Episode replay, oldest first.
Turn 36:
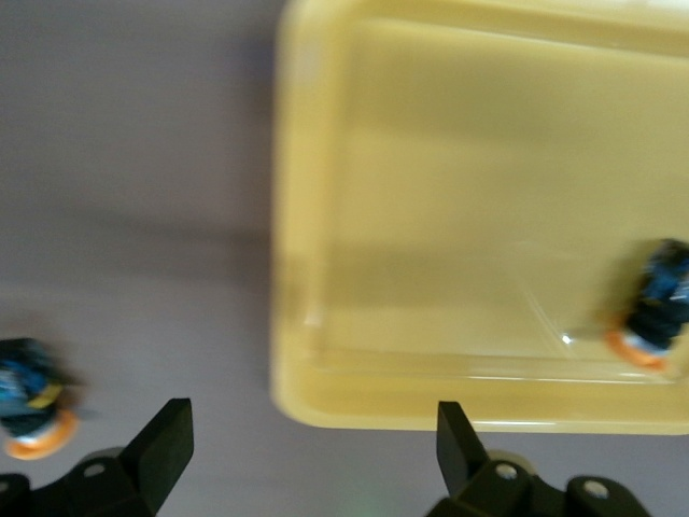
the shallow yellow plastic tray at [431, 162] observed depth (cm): 21.1
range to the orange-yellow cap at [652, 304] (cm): 24.7
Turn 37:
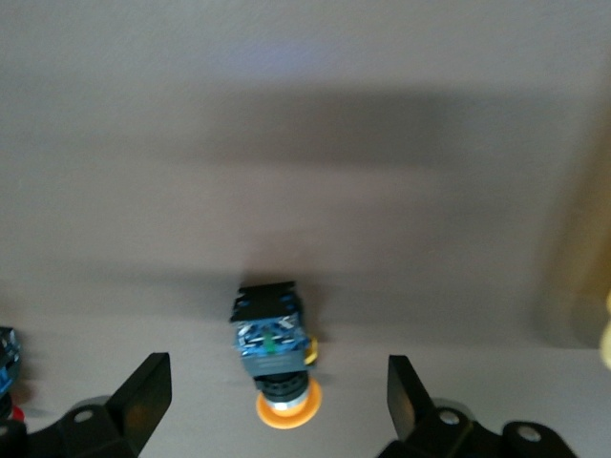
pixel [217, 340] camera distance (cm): 22.2
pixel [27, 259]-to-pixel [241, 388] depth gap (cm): 4.7
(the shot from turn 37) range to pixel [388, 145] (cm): 17.0
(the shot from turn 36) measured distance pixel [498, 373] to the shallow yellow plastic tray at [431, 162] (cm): 17.4
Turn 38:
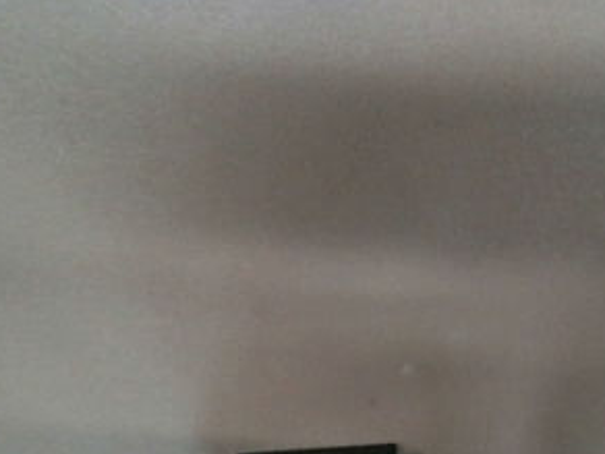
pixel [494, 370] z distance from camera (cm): 14.9
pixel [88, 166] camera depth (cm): 14.3
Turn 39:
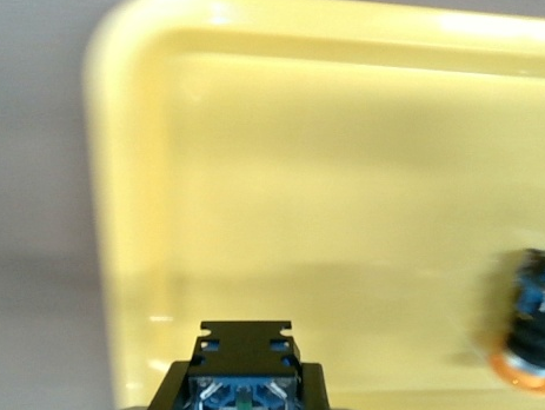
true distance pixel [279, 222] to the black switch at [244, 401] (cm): 11.6
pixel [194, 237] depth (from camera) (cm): 23.6
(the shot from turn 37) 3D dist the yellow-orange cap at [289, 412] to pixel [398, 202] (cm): 13.0
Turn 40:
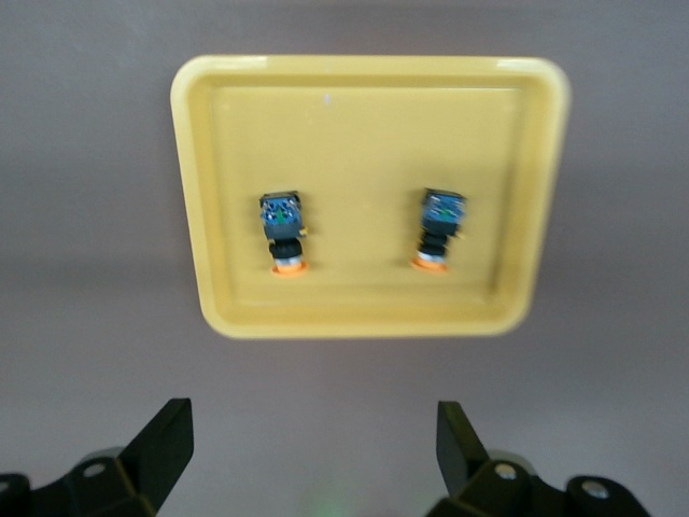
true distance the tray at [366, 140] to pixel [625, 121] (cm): 24.3
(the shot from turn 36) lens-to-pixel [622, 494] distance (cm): 9.5
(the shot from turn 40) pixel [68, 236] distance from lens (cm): 41.4
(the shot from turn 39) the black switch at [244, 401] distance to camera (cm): 13.2
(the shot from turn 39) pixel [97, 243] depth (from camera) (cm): 23.5
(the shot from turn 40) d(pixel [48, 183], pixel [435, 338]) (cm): 42.5
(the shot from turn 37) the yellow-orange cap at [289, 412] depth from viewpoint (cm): 20.6
